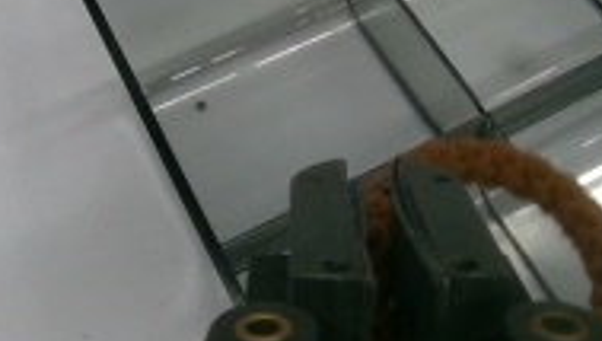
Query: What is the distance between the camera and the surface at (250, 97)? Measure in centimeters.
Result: 17.0 centimeters
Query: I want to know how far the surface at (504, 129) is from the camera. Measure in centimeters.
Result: 15.8 centimeters
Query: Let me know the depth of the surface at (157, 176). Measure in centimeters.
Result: 16.2 centimeters
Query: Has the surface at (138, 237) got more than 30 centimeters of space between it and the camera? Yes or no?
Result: no
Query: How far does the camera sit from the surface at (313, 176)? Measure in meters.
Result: 0.102 meters
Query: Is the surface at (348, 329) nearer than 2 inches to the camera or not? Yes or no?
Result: no
